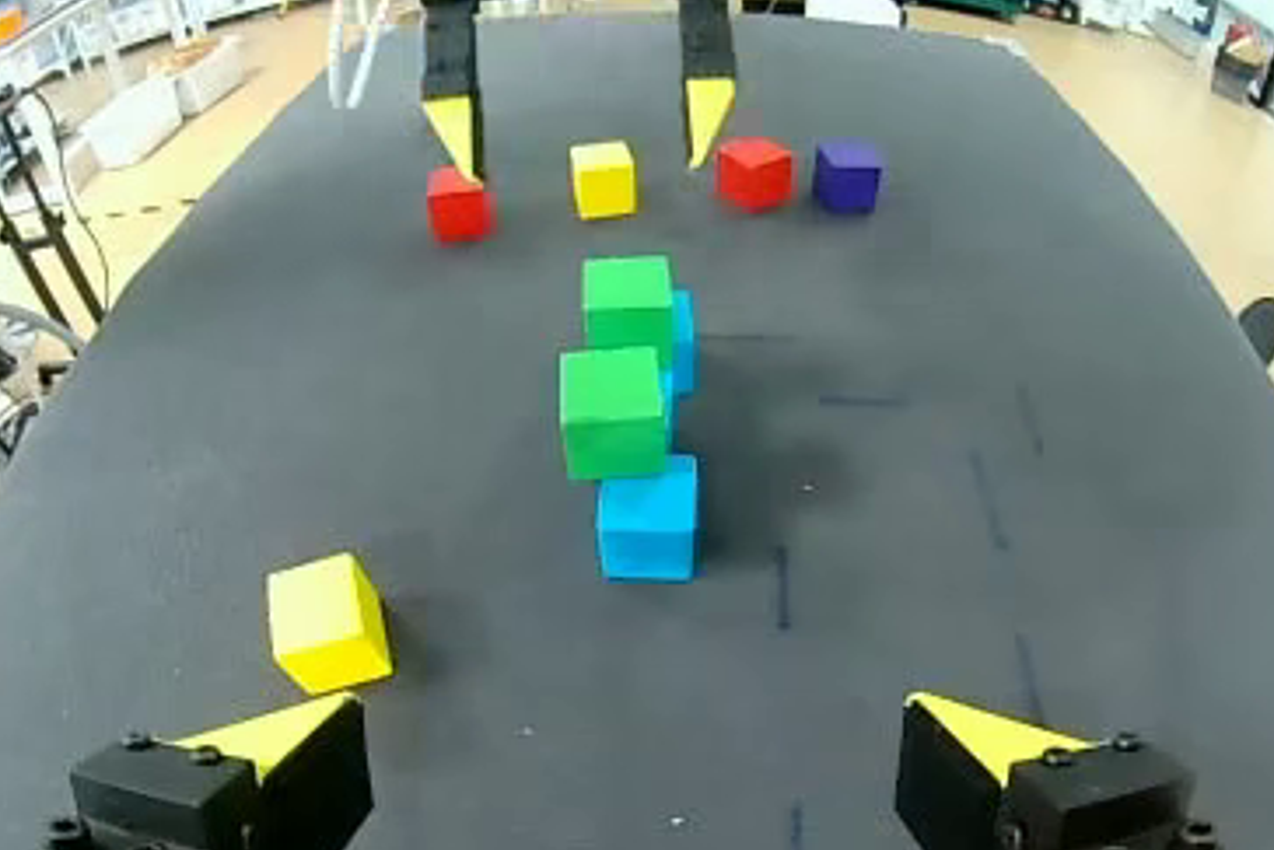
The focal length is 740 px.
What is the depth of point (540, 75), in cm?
53.4
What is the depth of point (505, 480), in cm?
27.2
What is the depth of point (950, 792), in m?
0.083
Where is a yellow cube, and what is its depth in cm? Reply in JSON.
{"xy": [330, 631], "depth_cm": 19.7}
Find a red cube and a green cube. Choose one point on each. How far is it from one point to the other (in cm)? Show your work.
Red cube: pixel (750, 166), depth ~ 36.8 cm
Green cube: pixel (610, 386), depth ~ 22.0 cm
Gap in the image plane ~ 14.4 cm
Depth gap = 36.8 - 22.0 = 14.8 cm
Total distance = sqrt(gap in the image plane**2 + depth gap**2) = sqrt(14.4**2 + 14.8**2) = 20.6 cm
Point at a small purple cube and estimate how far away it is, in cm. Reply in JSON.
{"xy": [852, 166], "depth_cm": 37.0}
